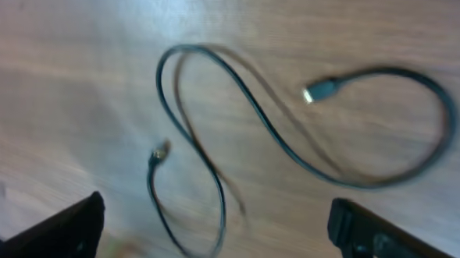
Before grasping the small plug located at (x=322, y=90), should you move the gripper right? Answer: yep
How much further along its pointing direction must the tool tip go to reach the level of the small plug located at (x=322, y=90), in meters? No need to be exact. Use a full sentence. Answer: To be level with the small plug located at (x=322, y=90), the gripper must still advance 0.13 m.
